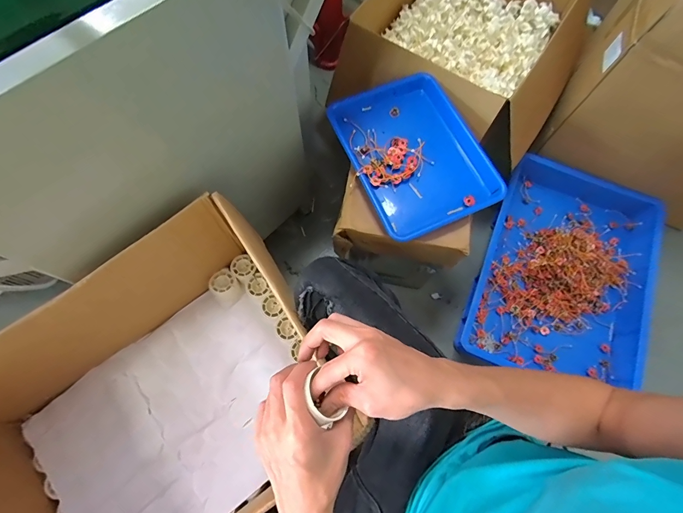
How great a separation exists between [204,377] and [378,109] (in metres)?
0.675

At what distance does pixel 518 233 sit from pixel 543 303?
205mm

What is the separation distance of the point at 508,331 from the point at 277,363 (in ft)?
2.000

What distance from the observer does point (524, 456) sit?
39.3 centimetres

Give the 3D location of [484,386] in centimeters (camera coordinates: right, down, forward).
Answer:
(13.5, 12.3, 32.6)

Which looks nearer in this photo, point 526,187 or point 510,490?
point 510,490

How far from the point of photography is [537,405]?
0.337 m

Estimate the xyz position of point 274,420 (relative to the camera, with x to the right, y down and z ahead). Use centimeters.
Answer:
(-6.2, 15.0, 31.5)

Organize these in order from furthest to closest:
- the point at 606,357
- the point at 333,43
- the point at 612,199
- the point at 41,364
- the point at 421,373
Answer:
the point at 333,43 > the point at 612,199 > the point at 606,357 > the point at 41,364 > the point at 421,373

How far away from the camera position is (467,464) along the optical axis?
0.423 metres

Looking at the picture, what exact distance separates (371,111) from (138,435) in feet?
2.634

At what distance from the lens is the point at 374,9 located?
914mm

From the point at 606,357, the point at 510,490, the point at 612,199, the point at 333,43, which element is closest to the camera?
the point at 510,490

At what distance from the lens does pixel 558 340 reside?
91.0 cm

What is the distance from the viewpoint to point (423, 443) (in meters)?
0.469

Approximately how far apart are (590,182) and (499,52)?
45.6cm

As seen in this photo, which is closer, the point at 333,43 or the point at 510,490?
the point at 510,490

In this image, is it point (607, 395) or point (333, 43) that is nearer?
point (607, 395)

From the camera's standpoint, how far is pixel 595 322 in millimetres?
924

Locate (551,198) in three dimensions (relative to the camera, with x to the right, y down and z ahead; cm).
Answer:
(64.0, -17.5, 104.7)

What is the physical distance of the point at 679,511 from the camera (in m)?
0.191

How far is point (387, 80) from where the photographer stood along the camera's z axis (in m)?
0.809

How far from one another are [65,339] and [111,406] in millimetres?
158
